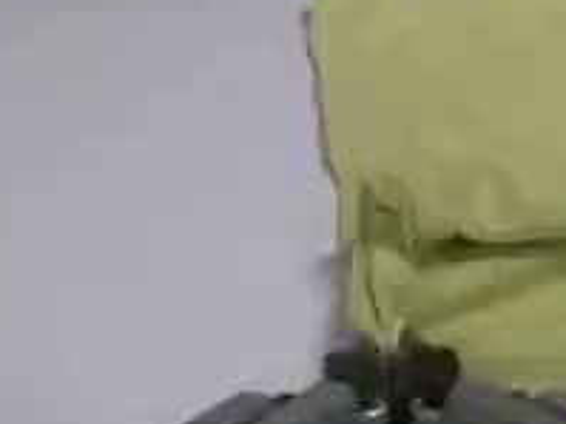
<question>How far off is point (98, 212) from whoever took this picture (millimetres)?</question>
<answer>304 millimetres</answer>
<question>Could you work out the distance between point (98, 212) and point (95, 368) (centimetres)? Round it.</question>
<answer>8 centimetres</answer>
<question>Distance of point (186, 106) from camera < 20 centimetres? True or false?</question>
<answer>False</answer>
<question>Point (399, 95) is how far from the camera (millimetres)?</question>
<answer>353 millimetres</answer>
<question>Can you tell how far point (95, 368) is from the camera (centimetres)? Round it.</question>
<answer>24 centimetres</answer>
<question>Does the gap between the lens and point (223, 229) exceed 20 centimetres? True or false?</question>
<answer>True</answer>
